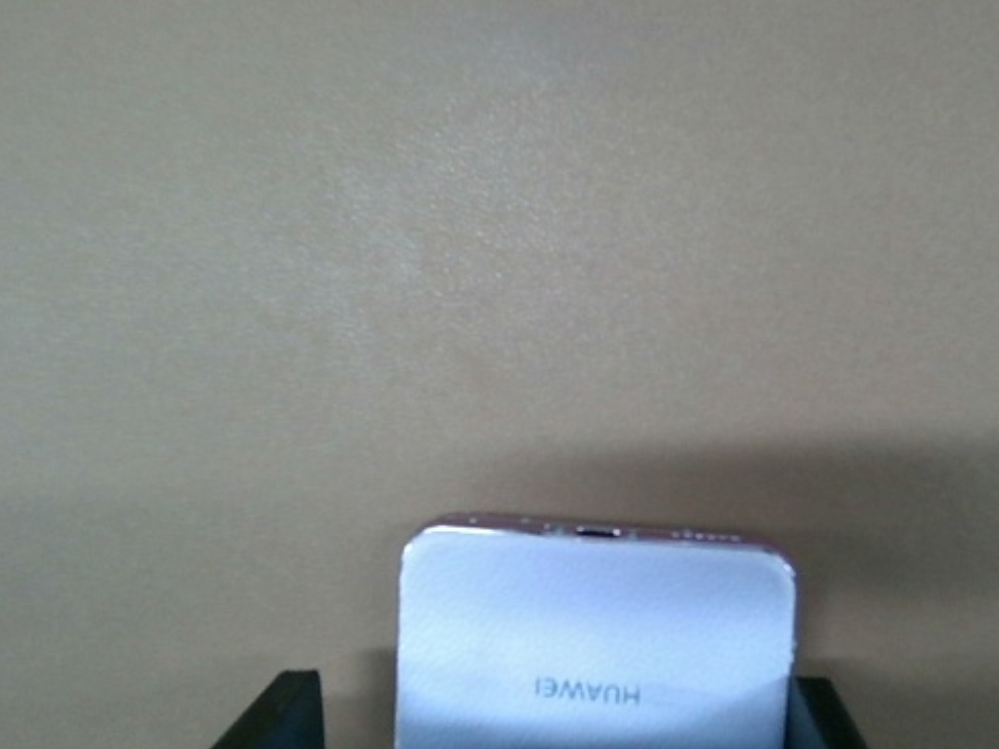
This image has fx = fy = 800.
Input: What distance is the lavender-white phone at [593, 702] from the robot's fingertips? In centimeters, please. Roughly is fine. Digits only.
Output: 2
